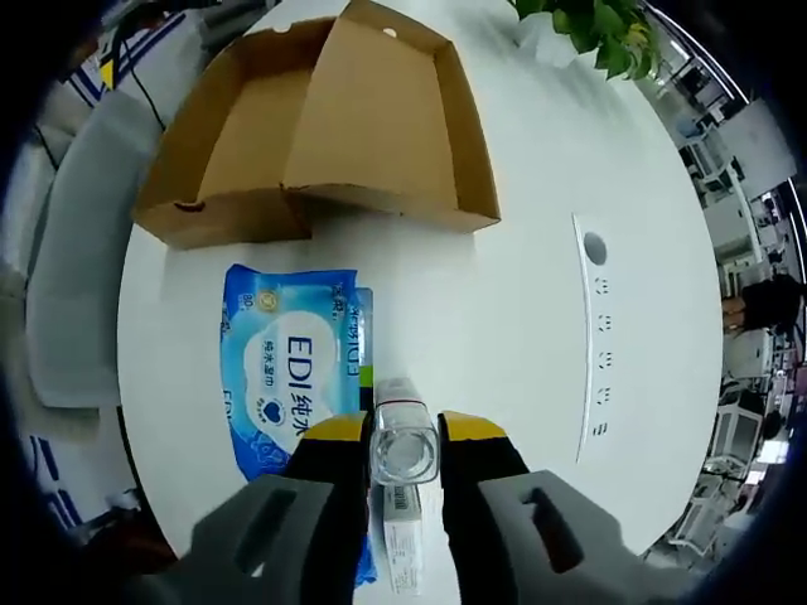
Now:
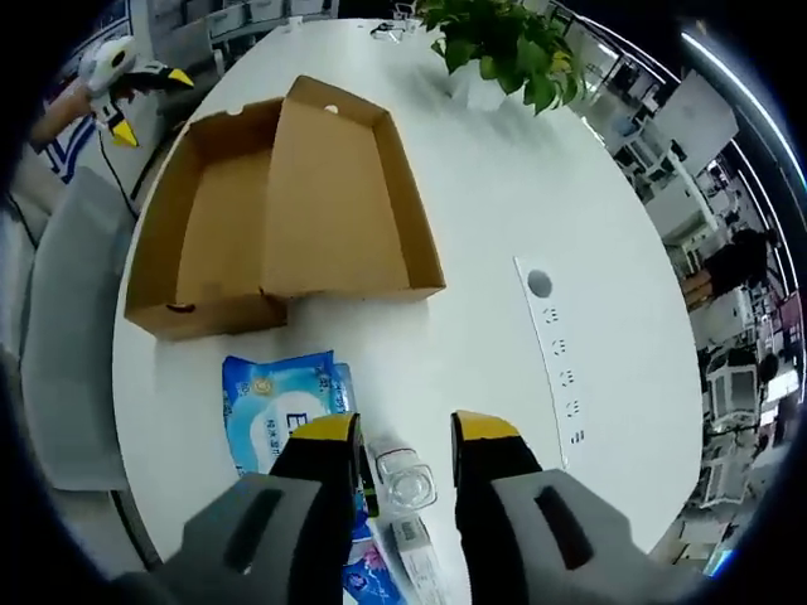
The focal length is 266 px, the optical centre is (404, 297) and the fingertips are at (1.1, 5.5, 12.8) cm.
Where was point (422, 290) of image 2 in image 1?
[473, 216]
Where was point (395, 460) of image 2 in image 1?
[399, 413]
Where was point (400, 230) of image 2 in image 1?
[454, 150]
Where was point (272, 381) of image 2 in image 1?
[280, 296]
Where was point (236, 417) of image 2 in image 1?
[232, 334]
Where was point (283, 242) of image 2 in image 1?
[316, 145]
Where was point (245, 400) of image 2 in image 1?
[245, 315]
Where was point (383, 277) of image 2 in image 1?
[431, 187]
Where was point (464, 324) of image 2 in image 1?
[511, 271]
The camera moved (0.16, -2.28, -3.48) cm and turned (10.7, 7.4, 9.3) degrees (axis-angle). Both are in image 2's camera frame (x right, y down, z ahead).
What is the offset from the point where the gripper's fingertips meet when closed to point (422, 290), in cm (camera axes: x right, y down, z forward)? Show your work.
Match in image 1: (473, 216)
Lens distortion: too large to triangulate
Depth by eye ≈ 23.1 cm
Right of the camera = (x − centre x) × depth ÷ focal length = (422 − 404) × 23.1 ÷ 266 = 1.6 cm
Down from the camera = (y − centre y) × depth ÷ focal length = (290 − 297) × 23.1 ÷ 266 = -0.6 cm
Offset = (right, down, depth) − fingertips = (1.6, -0.6, 23.1) − (1.1, 5.5, 12.8) = (0.5, -6.1, 10.3) cm
Would the fingertips close on that exact spot? no
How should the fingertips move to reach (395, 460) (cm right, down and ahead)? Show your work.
Match in image 1: (399, 413)
Lens distortion: too large to triangulate
Depth by eye ≈ 13.9 cm
Right of the camera ≈ -0.6 cm
Down from the camera ≈ 9.9 cm
Offset = (right, down, depth) − fingertips = (-0.6, 9.9, 13.9) − (1.1, 5.5, 12.8) = (-1.7, 4.4, 1.1) cm
Would the fingertips close on that exact spot? no
